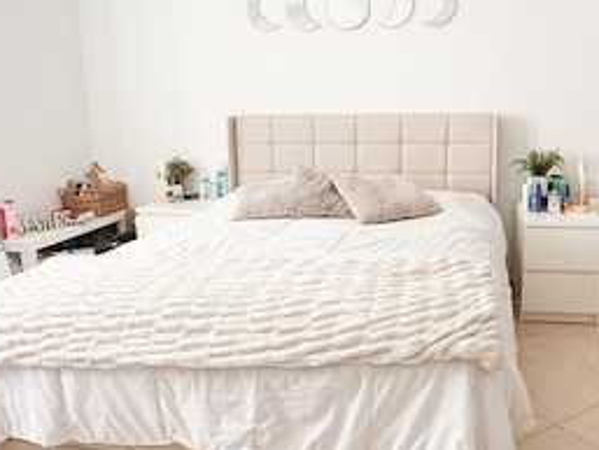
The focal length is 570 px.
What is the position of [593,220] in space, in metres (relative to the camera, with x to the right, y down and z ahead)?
(1.66, -0.03, 2.99)

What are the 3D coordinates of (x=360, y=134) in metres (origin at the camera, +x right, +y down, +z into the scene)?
(0.43, -0.59, 3.64)

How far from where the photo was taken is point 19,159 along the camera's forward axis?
12.3 feet

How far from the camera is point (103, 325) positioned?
1.87 meters

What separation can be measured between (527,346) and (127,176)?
2999mm

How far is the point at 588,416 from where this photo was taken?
2228 mm

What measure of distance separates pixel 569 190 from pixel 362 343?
2.37 m

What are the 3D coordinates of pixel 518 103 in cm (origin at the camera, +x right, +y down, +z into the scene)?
(140, -77, 340)

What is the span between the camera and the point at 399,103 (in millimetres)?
3627

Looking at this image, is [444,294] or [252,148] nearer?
[444,294]

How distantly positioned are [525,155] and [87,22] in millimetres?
3117

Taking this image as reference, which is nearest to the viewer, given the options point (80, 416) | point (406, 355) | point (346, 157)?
point (406, 355)

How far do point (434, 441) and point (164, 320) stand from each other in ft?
2.89

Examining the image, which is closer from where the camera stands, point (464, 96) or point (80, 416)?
point (80, 416)

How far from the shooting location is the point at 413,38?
11.5ft

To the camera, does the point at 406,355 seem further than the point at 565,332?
No

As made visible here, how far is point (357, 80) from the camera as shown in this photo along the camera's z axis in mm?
3676

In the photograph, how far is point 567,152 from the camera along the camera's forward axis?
3.38m

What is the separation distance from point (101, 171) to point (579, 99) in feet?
10.6

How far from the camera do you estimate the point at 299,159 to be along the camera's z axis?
3.79 metres

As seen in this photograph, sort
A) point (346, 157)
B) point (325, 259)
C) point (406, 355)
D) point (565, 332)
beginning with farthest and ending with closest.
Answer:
point (346, 157) → point (565, 332) → point (325, 259) → point (406, 355)

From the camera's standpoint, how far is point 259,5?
12.3ft

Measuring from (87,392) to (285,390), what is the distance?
644 mm
